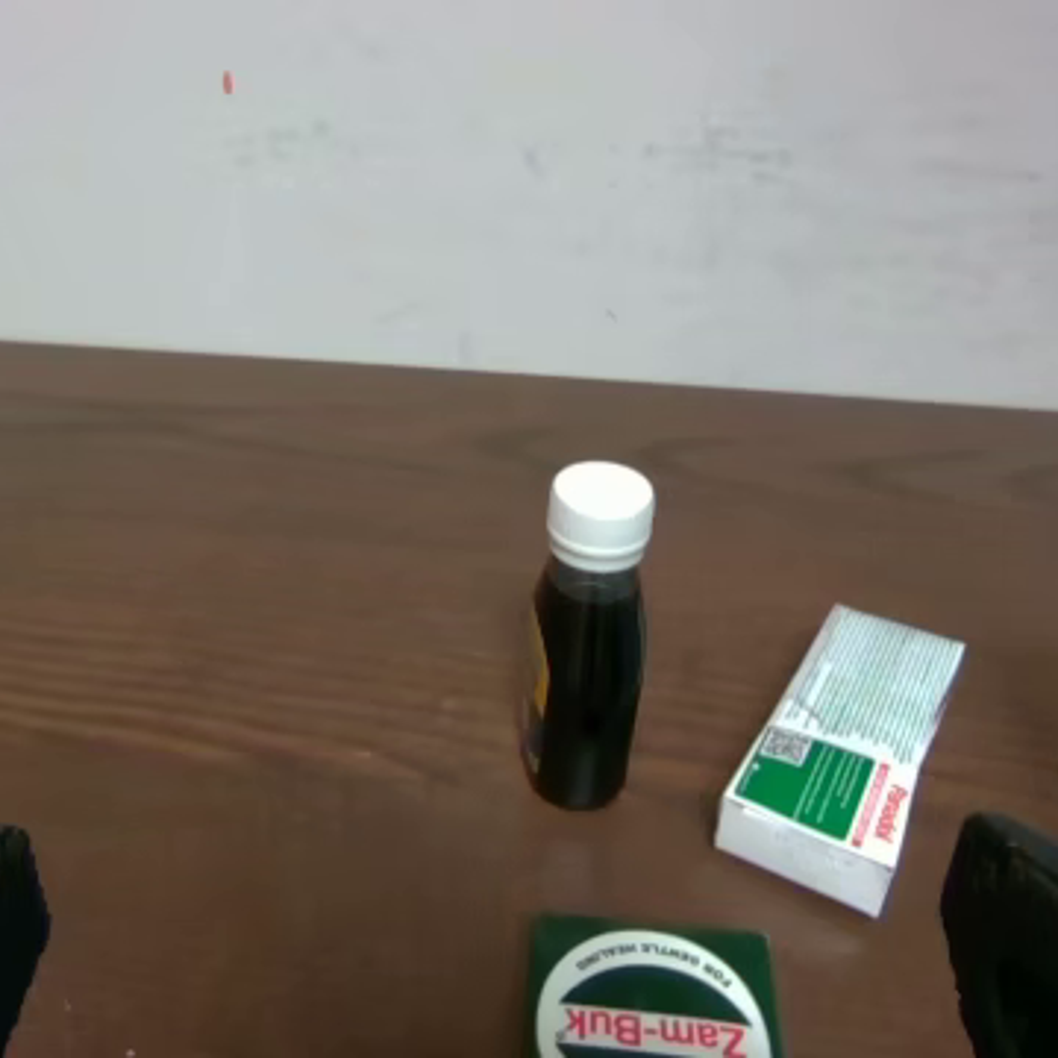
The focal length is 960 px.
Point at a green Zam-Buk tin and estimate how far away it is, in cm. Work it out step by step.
Location: (656, 997)
Opposite edges: (530, 985), (774, 985)
Apparent span = 774 - 530 = 244 px
Physical span: about 6.2 cm
Distance = focal length * physical span / apparent span = 960 * 6.2 / 244 = 24.4 cm
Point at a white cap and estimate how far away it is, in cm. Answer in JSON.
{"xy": [601, 518], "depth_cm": 26.2}
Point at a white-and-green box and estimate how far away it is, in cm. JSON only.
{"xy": [844, 756], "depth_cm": 29.7}
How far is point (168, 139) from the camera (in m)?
0.559
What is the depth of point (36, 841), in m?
0.298
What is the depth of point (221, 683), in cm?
36.3
